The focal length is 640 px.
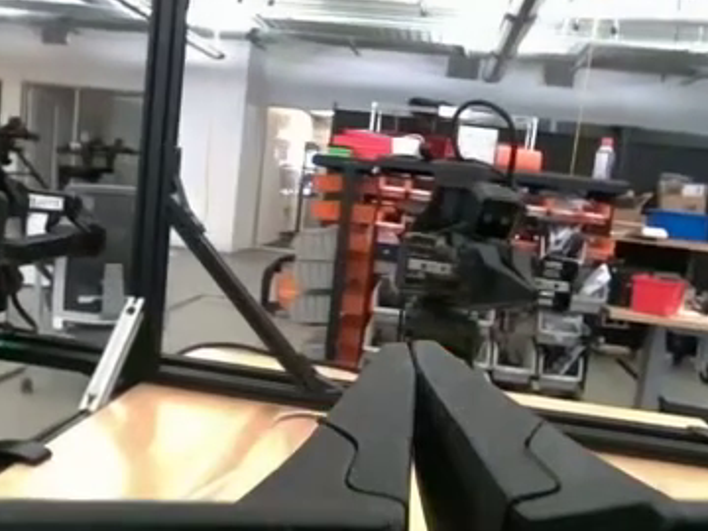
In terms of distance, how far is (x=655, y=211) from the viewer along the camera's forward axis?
3.718 meters

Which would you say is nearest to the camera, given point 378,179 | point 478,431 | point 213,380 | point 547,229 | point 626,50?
point 478,431

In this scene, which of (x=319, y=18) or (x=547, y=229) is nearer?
(x=547, y=229)

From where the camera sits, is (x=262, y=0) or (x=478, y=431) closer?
(x=478, y=431)

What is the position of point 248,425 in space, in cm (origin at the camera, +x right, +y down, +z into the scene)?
(-11.5, 17.4, 69.3)

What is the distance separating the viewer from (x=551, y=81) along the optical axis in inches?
181.64

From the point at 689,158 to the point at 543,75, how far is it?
1205mm

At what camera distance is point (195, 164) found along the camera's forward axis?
15.848ft

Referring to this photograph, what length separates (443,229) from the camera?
0.650 metres

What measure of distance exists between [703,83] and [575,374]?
10.706 feet

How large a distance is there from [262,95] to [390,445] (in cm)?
499.7

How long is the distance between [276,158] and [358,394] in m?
4.874

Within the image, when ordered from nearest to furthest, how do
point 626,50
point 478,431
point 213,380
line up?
point 478,431, point 213,380, point 626,50

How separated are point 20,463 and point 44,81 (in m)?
4.832

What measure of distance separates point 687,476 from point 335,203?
2143 millimetres

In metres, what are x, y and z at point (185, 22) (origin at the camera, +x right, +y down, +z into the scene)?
(-0.204, -0.294, 0.762)

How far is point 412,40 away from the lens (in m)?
4.748

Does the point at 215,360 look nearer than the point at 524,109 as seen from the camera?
Yes

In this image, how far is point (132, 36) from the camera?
4641 mm

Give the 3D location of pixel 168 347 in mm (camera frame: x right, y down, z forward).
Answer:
(-267, 117, 911)

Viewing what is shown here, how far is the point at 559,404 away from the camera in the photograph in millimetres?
855

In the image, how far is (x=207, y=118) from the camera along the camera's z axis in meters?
4.836

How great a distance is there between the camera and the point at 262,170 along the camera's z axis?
4859mm
